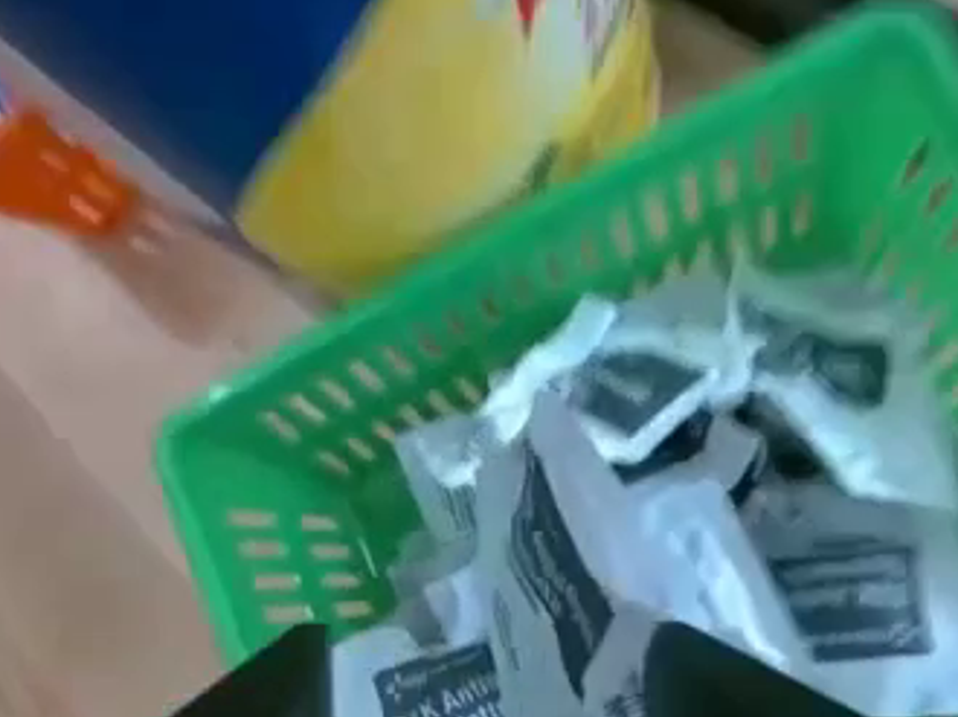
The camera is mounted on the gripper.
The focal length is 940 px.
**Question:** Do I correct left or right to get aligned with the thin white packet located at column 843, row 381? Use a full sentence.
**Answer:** For the thin white packet located at column 843, row 381, it's right.

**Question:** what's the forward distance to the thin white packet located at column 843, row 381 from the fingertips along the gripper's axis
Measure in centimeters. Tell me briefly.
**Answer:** It's 7.0 centimetres.

